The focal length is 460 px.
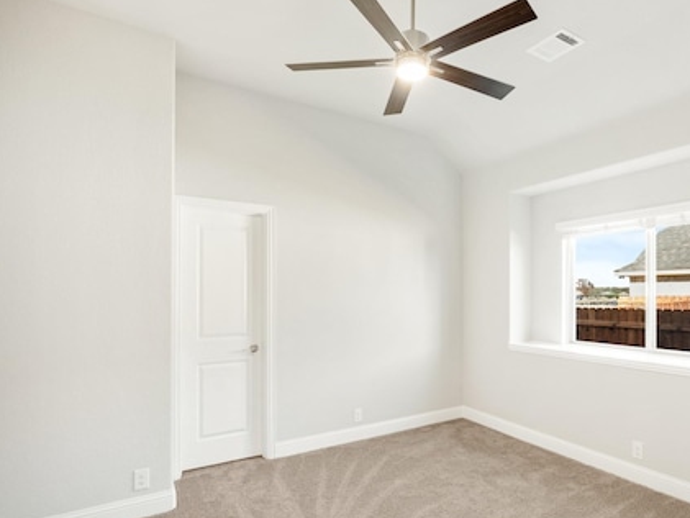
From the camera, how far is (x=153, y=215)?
3.18 metres

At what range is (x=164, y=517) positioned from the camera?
301 centimetres

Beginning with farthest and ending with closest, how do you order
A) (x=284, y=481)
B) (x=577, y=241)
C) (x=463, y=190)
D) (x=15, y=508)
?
(x=463, y=190)
(x=577, y=241)
(x=284, y=481)
(x=15, y=508)

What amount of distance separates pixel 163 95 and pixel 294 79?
1002 mm

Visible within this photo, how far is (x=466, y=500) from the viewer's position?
116 inches

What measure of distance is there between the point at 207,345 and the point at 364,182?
204 centimetres

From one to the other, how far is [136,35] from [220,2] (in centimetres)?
69

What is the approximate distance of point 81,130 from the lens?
3042 mm

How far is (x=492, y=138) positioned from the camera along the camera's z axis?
168 inches

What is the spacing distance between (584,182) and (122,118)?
3.69 m

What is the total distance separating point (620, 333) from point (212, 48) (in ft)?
13.5

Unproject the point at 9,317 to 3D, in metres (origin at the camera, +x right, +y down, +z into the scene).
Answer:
(-1.83, 0.34, 2.83)

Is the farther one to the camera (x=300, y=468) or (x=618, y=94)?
(x=300, y=468)

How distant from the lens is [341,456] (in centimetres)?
387

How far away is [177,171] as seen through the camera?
3.75m

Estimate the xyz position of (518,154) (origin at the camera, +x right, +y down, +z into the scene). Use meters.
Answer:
(1.72, -1.02, 4.30)

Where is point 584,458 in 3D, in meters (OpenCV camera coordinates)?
(2.00, 1.66, 3.46)

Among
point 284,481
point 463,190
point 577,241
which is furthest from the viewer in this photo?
point 463,190

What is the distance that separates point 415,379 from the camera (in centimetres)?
462

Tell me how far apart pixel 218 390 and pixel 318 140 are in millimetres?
2348

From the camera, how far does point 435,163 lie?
489cm

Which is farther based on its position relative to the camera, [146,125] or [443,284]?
[443,284]

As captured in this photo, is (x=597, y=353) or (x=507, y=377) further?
(x=507, y=377)
